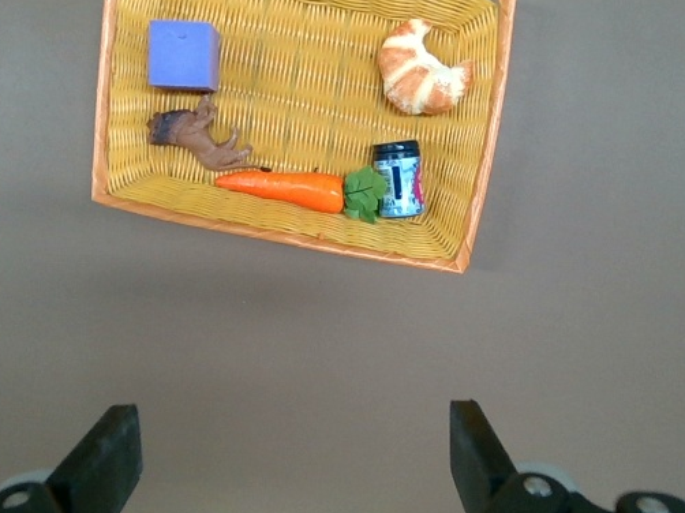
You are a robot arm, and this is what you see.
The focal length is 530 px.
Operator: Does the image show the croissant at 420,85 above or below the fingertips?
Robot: In the image, the croissant at 420,85 is above the fingertips.
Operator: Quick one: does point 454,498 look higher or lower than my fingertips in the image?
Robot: Point 454,498 is lower in the image.
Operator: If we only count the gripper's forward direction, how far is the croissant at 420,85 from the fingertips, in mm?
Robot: Looks like 382mm.
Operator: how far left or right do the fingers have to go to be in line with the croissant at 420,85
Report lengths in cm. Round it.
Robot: That's 10cm right.
